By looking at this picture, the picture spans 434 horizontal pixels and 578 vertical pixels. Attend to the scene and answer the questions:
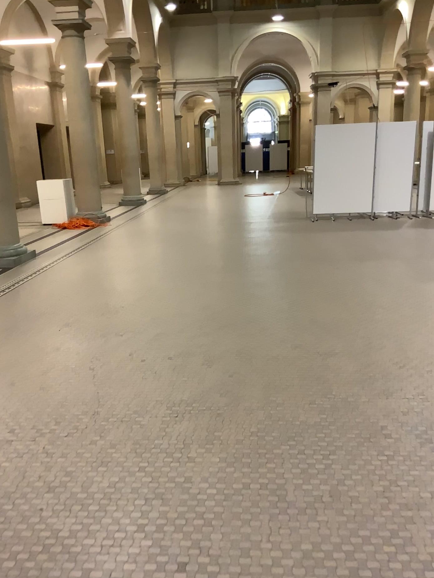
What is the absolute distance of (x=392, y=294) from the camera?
4.96 metres

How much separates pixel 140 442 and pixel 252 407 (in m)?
0.71

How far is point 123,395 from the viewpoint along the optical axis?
3.20 meters

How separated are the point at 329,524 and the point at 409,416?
1034 mm

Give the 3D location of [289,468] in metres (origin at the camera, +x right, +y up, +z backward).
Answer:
(0.35, -0.87, -2.42)

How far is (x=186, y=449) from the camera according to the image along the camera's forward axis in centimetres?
260

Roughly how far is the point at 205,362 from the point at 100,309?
5.59 feet

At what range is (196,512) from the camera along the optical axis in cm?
215

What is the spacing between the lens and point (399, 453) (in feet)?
8.22

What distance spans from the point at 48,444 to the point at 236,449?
3.31 feet

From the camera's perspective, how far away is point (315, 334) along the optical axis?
4.08m

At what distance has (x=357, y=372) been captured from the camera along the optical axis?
340cm

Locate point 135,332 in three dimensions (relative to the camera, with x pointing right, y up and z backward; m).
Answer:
(-0.70, -0.37, -4.29)

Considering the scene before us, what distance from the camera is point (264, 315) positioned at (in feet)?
15.0

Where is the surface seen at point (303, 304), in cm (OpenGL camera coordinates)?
(84, -15, -482)

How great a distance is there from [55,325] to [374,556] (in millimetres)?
3404

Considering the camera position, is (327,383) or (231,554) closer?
(231,554)

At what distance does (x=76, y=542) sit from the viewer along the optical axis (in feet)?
6.55

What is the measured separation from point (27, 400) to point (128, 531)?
144 centimetres
